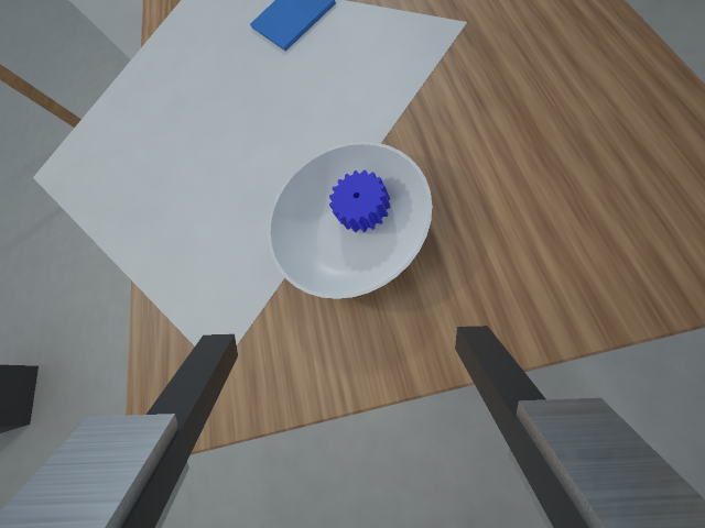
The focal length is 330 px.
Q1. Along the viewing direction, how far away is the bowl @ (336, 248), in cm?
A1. Looks like 30.2 centimeters.

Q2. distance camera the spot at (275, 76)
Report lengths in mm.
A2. That's 412 millimeters.

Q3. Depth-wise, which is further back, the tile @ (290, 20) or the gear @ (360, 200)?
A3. Looks like the tile.

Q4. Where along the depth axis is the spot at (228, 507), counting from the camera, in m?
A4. 1.034 meters, roughly.

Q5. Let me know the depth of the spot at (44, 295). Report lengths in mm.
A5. The depth is 1636 millimeters.

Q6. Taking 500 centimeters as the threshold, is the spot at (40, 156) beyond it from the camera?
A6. No

